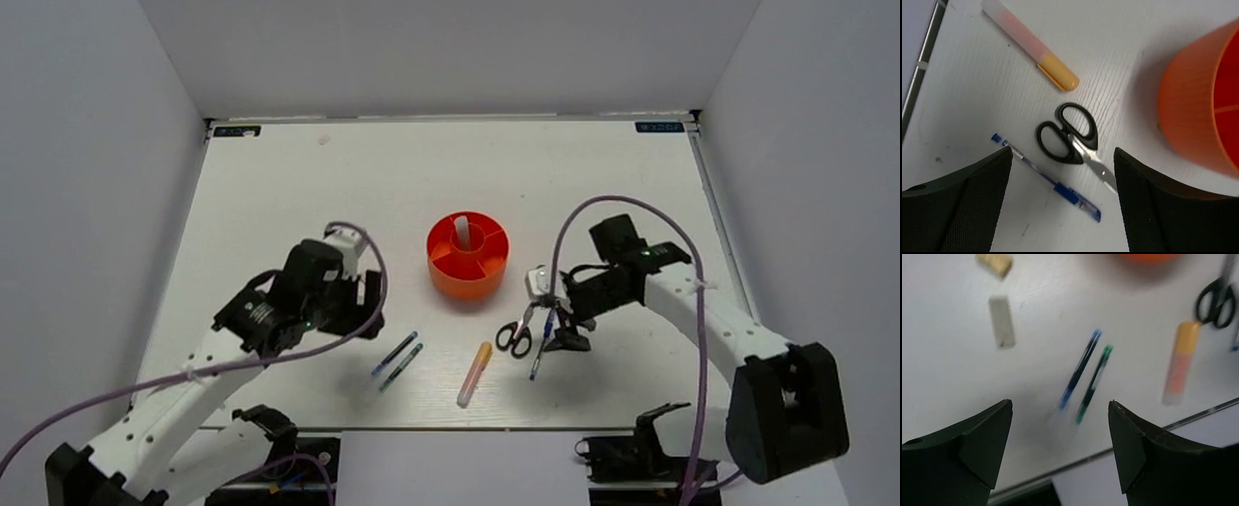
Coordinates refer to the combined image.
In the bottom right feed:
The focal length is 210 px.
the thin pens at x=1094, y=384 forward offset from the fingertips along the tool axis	4 inches
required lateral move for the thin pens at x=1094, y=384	Right
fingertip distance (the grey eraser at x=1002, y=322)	6 inches
